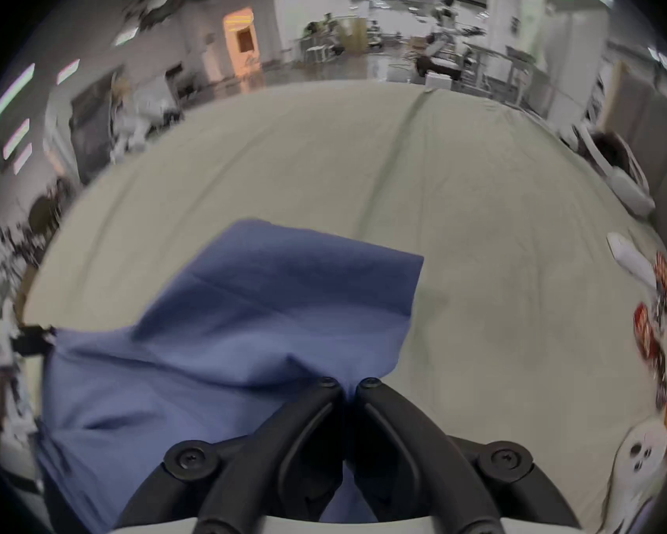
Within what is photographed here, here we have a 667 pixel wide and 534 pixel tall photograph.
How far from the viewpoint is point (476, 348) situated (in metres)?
0.115

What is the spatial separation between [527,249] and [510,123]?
33.8 centimetres

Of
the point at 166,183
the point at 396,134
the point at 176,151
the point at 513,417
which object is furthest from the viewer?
the point at 176,151

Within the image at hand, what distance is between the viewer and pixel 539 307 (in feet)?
0.384

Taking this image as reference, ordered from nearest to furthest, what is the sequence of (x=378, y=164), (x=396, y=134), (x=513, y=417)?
(x=513, y=417)
(x=378, y=164)
(x=396, y=134)

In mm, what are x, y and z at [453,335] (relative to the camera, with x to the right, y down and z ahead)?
(75, 43, 123)

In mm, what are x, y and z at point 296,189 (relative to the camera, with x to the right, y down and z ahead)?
(-38, -79, 219)

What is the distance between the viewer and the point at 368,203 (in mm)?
192

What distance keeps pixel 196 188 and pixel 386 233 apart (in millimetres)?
269

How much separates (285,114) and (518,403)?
20.29 inches

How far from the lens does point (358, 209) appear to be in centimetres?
19.0

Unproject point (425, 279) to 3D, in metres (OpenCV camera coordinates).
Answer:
(0.064, 0.008, 0.146)

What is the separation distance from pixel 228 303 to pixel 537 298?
8.81 inches

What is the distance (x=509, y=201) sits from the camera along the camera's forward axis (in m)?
0.172

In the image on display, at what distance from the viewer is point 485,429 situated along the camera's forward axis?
0.088 m

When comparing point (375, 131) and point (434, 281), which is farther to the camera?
point (375, 131)

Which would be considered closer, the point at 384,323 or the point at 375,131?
the point at 384,323

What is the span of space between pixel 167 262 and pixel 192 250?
3.8cm

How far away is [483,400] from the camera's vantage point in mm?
98

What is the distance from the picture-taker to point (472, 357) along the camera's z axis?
0.371ft

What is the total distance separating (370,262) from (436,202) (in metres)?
0.105

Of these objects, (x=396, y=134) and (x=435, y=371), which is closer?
(x=435, y=371)

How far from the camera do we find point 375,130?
10.69 inches
